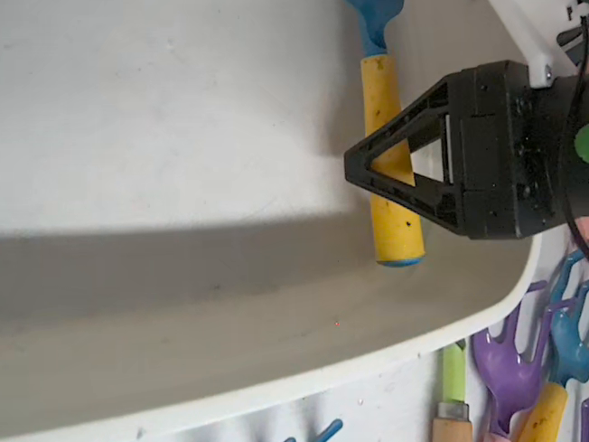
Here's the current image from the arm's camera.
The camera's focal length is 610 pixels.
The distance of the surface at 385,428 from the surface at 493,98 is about 19.0 centimetres.
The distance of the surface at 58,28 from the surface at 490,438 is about 32.6 centimetres.
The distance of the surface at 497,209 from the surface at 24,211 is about 18.8 centimetres.
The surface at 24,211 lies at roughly 24.3 centimetres from the camera.
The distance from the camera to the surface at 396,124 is 28.1 centimetres.
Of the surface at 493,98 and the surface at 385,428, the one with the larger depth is the surface at 385,428.
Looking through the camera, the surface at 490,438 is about 38.4 centimetres away.
